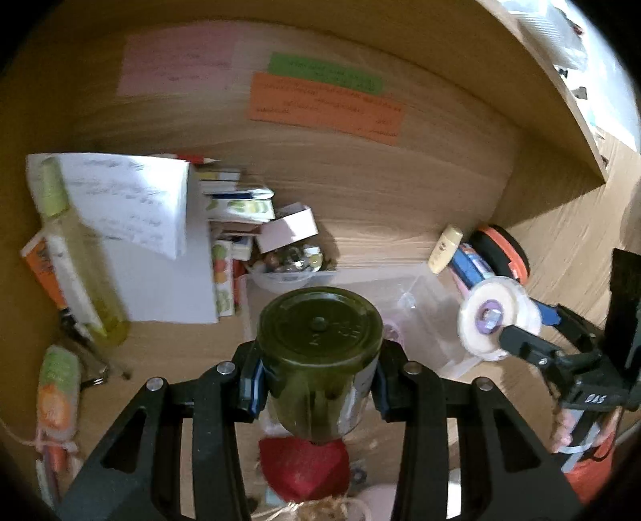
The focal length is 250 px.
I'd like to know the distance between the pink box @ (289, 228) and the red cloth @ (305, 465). Around 250 mm
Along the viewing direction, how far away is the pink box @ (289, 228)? Around 289 mm
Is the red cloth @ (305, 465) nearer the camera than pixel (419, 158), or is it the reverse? The red cloth @ (305, 465)
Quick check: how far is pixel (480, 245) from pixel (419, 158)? Around 234 mm
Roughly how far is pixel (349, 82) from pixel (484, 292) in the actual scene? Around 280 mm
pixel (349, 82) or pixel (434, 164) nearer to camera Pixel (349, 82)
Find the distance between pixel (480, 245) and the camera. Around 432 mm
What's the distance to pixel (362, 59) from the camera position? Around 232 mm
